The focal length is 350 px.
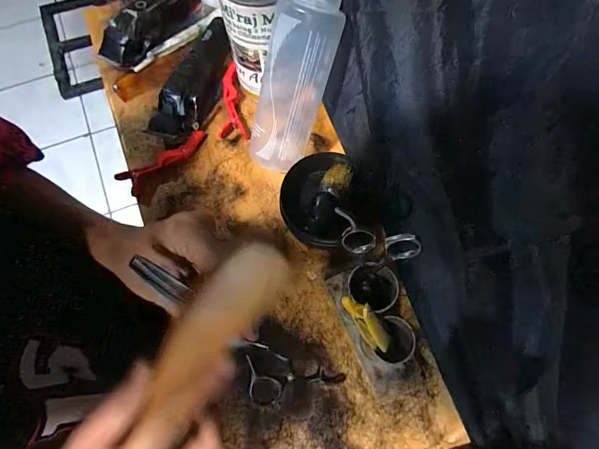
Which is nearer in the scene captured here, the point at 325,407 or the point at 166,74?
the point at 325,407

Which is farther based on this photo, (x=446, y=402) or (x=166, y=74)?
(x=166, y=74)

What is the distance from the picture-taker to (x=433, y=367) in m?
0.340

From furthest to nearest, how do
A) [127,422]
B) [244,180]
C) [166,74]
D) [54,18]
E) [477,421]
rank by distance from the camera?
[54,18] > [166,74] > [244,180] > [477,421] > [127,422]

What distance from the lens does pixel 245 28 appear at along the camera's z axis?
34.6 cm

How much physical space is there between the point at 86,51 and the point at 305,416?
1.854 meters

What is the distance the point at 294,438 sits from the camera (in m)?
0.323

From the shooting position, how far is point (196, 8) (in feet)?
1.665

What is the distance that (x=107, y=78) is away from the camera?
18.34 inches

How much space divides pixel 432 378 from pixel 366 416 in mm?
72

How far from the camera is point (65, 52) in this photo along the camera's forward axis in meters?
1.586

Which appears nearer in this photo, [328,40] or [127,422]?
[127,422]

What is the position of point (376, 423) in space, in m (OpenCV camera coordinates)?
(0.071, 0.180, 0.326)

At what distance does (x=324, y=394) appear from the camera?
13.14 inches

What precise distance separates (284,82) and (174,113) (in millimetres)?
135

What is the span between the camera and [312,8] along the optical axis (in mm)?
294

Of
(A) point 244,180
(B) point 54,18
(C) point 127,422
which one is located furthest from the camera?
(B) point 54,18

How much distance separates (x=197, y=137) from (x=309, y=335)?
26.1 cm

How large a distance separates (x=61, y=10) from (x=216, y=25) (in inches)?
70.22

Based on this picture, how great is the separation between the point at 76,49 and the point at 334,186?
176.8 cm

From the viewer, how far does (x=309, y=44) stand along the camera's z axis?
11.86 inches

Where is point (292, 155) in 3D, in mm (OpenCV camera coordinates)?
(-7, -79, 399)

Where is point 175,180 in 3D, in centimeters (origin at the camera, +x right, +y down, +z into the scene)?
(-14.6, -5.3, 42.1)
